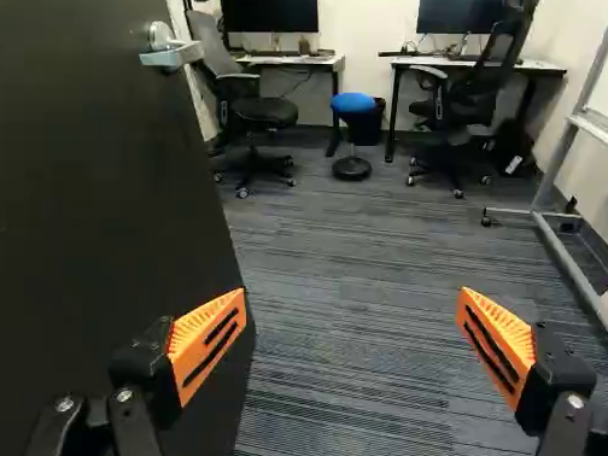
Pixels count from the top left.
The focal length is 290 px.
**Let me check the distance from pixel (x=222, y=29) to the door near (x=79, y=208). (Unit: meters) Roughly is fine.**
roughly 2.91 m

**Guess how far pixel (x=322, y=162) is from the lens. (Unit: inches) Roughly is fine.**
About 100 in from the camera.

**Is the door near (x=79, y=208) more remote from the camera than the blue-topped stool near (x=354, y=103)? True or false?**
False

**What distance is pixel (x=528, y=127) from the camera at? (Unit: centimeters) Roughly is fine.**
About 224 cm from the camera.

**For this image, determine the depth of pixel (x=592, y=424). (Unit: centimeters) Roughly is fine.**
About 8 cm from the camera.

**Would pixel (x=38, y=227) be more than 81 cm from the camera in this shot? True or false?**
False

